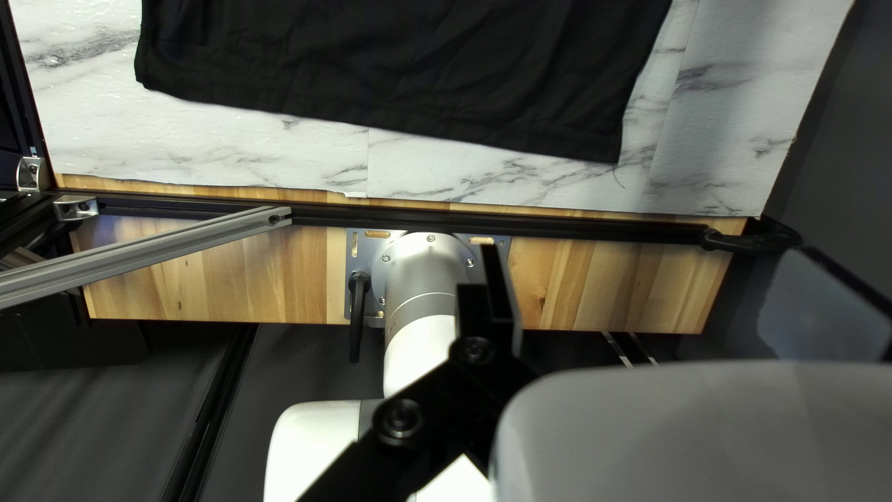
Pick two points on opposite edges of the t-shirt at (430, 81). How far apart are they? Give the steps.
True span ≈ 47.0 cm
Edge pixels: (139, 81), (634, 81)
Span in pixels = 634 - 139 = 495 px
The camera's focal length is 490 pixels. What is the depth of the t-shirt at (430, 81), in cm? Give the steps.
Distance from the camera = focal length * true span / span in pixels = 490 * 47.0 / 495 = 46.5 cm
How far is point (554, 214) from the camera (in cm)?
55.6
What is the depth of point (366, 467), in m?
0.089
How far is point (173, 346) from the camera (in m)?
1.022
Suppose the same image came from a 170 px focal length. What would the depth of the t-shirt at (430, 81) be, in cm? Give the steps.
Distance from the camera = focal length * true span / span in pixels = 170 * 47.0 / 495 = 16.1 cm
